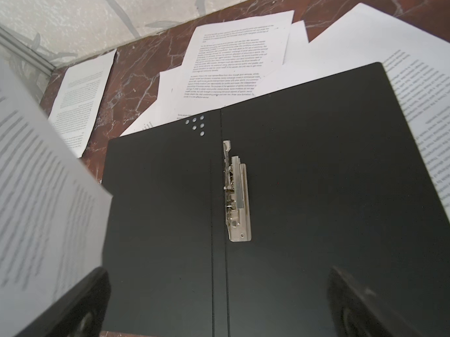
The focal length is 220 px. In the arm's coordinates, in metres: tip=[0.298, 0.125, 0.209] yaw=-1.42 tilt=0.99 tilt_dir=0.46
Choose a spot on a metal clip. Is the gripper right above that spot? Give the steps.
Metal clip: at (235, 176)
Spot straight below the gripper: (285, 270)
Error right in the picture ~ -0.054 m
Error up in the picture ~ 0.114 m
Picture right, in the arm's axes = (cos(yaw), sin(yaw)) = (cos(-1.42), sin(-1.42)) = (0.150, -0.989)
Picture up, in the arm's axes = (-sin(yaw), cos(yaw)) = (0.989, 0.150)
Move = error right * picture right + error up * picture up = -0.054 * (0.150, -0.989) + 0.114 * (0.989, 0.150) = (0.105, 0.071) m
Target = tip + move = (0.298, 0.125) + (0.105, 0.071) = (0.403, 0.196) m
Length of the move = sqrt(0.105**2 + 0.071**2) = 0.127 m
Lined up (within 0.02 m)? 0.127 >= 0.02, so no
